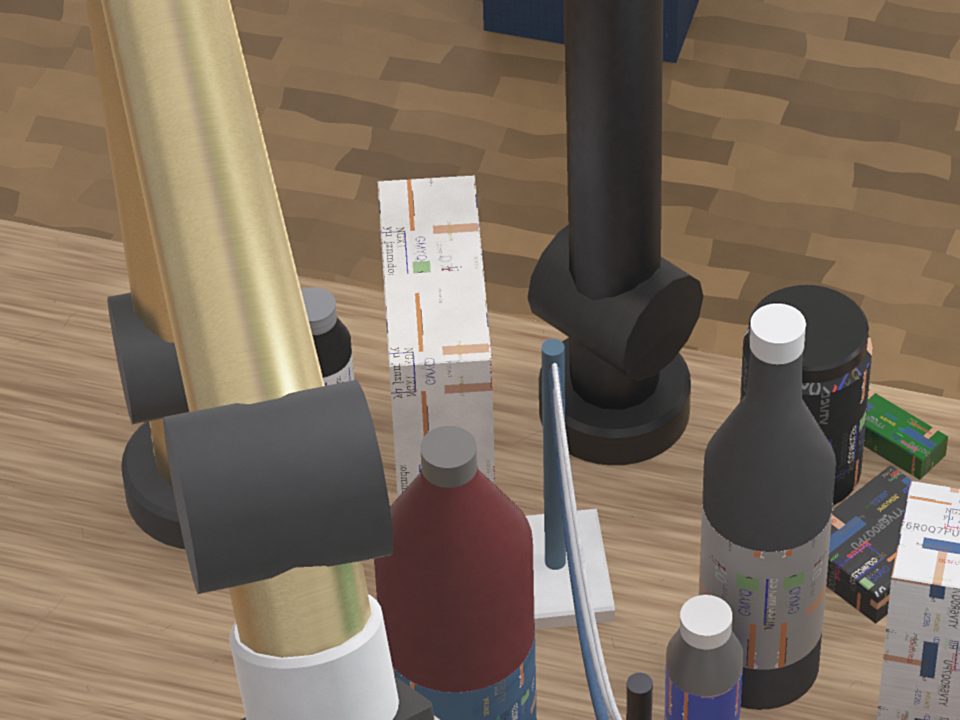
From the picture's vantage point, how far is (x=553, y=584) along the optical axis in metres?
2.08

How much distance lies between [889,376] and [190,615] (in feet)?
4.75

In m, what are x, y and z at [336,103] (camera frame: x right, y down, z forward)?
(-0.160, -0.286, 3.698)

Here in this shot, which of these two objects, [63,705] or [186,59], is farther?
[63,705]

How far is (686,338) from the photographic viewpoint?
212.5cm

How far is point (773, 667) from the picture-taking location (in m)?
1.99

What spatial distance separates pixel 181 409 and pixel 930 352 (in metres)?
1.52

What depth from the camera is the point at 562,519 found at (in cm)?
195.8

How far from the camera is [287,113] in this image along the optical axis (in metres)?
3.69

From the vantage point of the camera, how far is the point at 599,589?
207.3cm

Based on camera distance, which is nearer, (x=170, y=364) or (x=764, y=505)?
(x=764, y=505)

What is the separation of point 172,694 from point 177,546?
114 mm

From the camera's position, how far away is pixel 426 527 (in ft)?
5.83

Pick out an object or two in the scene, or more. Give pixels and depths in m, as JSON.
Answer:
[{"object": "box", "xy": [435, 317], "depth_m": 1.986}]

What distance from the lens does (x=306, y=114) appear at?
3686 millimetres

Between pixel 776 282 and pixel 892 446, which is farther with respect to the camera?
pixel 776 282

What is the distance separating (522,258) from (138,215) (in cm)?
158.6

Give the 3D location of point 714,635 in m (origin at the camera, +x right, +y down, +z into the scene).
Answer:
(0.135, 0.159, 1.916)
